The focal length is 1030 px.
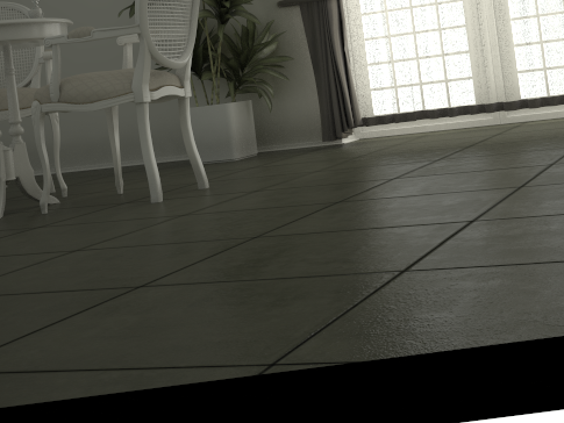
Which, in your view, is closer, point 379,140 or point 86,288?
point 86,288

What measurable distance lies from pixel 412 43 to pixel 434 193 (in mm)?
3170

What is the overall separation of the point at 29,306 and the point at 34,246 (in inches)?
42.5

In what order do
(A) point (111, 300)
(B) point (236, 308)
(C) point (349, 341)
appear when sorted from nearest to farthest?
(C) point (349, 341) → (B) point (236, 308) → (A) point (111, 300)

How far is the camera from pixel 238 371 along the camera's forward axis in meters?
1.55

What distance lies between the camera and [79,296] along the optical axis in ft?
7.72

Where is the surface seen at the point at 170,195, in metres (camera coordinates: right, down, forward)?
(-0.48, -0.07, 4.54)

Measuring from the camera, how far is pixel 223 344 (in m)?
1.72

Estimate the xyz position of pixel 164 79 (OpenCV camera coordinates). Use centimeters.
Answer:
(-51, -56, 445)

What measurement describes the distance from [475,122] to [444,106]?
1.02ft

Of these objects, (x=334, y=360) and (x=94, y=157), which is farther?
(x=94, y=157)

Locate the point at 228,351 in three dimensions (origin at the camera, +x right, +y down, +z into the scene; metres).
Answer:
(-0.08, 0.21, 1.67)

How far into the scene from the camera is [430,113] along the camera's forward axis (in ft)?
20.6

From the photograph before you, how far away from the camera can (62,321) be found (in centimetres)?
211

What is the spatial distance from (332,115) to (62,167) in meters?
2.25

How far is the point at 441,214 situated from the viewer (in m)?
2.83

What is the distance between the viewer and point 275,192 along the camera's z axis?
4.07m

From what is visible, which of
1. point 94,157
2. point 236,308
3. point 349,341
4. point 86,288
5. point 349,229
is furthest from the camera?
point 94,157

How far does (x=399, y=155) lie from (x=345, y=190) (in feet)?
4.42

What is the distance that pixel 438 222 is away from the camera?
2.69 m

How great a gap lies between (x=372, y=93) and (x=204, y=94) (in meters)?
1.24

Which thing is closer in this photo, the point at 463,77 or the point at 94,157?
the point at 463,77

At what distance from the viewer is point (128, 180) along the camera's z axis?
5.83m
